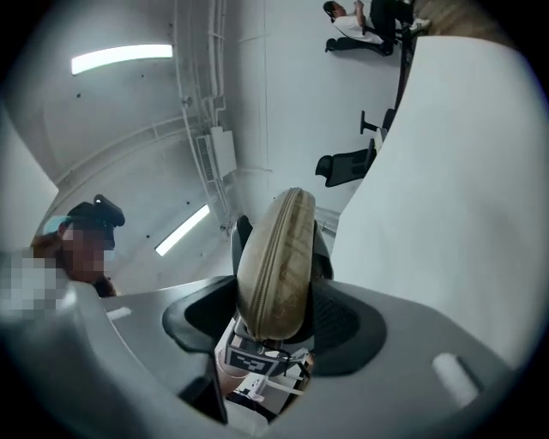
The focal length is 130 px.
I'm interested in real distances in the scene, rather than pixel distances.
Next, the distance between the spot at 194,227 and the spot at 346,250.
Approx. 2978 mm

what is the distance from camera to the spot at 217,231 minus the distance to the spot at 378,188
Approx. 2967 mm

Compare the spot at 367,117 with the spot at 346,250: which one is closer to the camera?
The spot at 346,250

Is the spot at 194,227 nearer to the camera than the spot at 384,256, or the other way round?
The spot at 384,256

How far does the spot at 346,210 lie from the point of view of this shot?
Approx. 602 mm

What's the spatial distance between the spot at 367,117 and the spot at 217,231?
Approx. 3860 mm

